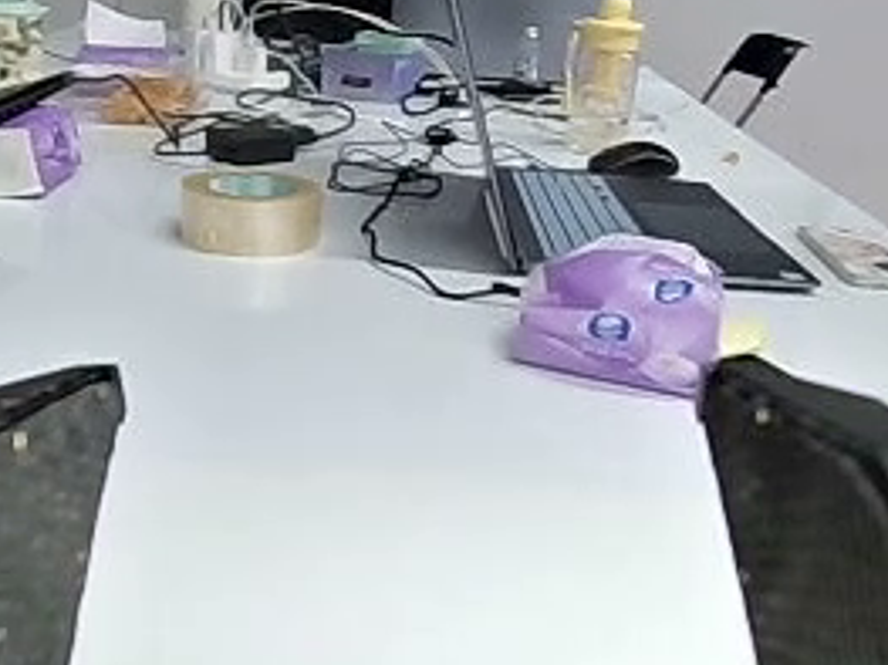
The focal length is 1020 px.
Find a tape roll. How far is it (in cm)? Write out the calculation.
Pixel: (238, 210)
Edge pixels: (184, 214), (319, 214)
Size in the image = 319 - 184 = 135 px
Actual size: about 10.2 cm
Depth = focal length * actual size / size in the image = 1020 * 10.2 / 135 = 77.1 cm
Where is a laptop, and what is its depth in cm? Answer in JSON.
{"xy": [545, 210], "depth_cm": 89.3}
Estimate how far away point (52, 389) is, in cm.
8.9
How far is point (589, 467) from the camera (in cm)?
51.0
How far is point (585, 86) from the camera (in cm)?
116.2
